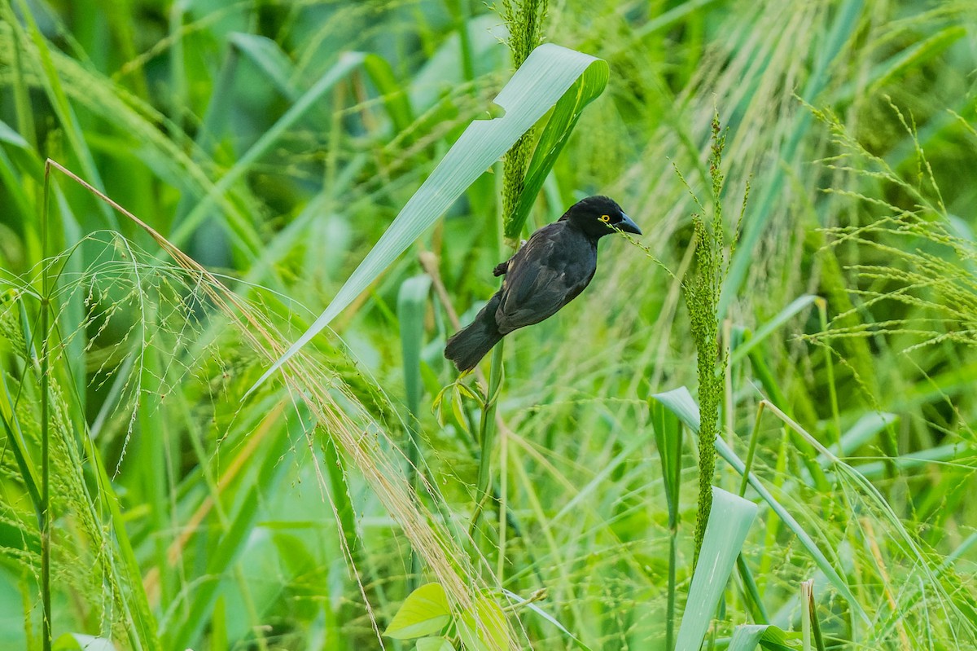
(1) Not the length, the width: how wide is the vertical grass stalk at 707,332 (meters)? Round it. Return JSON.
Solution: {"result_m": 0.02}
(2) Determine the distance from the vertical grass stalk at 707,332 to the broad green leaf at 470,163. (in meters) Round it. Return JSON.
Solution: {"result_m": 0.19}
